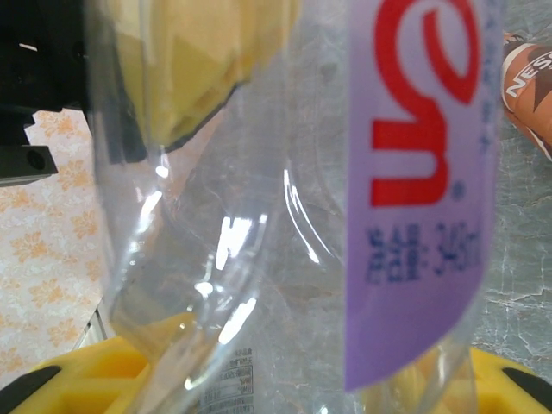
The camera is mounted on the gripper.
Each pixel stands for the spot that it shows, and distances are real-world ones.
Pixel (x=27, y=106) and pixel (x=518, y=380) sit about 0.138m from each other.
Measured from the camera, pixel (x=27, y=106) is 0.099m away.
Of pixel (x=89, y=193) and pixel (x=523, y=326), the one sitting further away is pixel (x=89, y=193).
In this image, the depth of pixel (x=27, y=348) is roughly 0.610m.
Of pixel (x=122, y=375) and pixel (x=30, y=316), the one with the larger depth is pixel (x=30, y=316).
